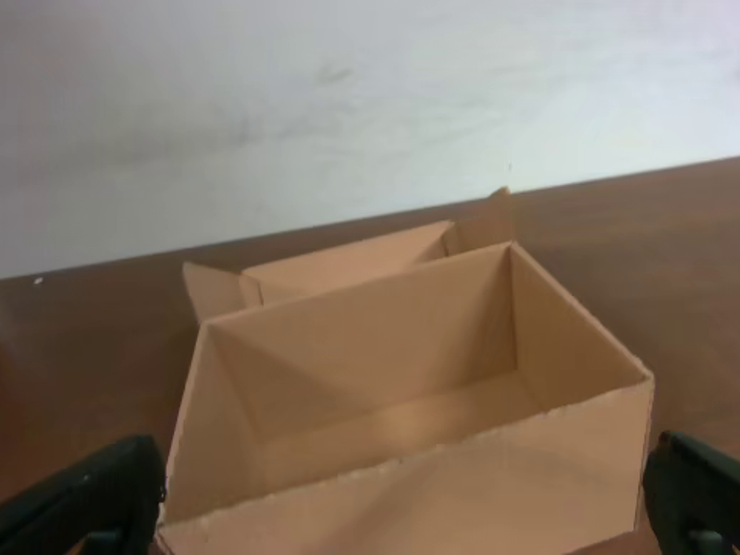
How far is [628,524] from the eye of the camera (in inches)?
9.14

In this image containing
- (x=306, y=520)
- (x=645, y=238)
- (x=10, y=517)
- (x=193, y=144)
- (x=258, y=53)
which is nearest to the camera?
(x=10, y=517)

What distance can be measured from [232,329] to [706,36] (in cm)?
56.8

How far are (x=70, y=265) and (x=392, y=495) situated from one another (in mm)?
616

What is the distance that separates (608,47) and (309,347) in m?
0.460

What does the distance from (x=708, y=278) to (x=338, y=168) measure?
0.400 meters

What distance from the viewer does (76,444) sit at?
0.378 metres

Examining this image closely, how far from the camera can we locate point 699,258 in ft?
1.353

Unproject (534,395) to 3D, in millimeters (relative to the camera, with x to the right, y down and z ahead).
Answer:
(108, 78, 321)

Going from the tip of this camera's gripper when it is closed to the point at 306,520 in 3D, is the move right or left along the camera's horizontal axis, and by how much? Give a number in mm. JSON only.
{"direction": "left", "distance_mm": 33}

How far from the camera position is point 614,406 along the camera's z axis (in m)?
0.197

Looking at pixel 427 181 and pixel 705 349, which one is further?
pixel 427 181

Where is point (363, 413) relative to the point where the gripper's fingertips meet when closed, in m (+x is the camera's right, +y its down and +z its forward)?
(-0.012, 0.059, 0.247)

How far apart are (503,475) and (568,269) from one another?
0.281m

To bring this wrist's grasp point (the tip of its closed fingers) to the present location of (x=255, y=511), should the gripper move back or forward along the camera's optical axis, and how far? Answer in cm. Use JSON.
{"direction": "forward", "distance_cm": 10.0}

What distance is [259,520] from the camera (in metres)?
0.197

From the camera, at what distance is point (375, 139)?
577 mm

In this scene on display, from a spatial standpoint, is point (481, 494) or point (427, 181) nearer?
point (481, 494)

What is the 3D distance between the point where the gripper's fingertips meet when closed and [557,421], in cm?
12.4

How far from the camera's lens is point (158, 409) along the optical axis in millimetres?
393

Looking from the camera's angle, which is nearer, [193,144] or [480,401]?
[480,401]

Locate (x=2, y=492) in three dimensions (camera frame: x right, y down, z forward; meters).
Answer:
(-0.243, 0.143, 0.353)

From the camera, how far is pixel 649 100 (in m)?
0.544

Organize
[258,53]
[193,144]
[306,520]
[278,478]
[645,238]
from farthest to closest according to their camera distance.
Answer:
[193,144] → [258,53] → [645,238] → [278,478] → [306,520]

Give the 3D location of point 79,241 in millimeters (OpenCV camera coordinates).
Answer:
(-357, -45, 650)

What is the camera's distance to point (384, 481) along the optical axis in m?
0.198

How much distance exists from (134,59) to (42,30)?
0.087 m
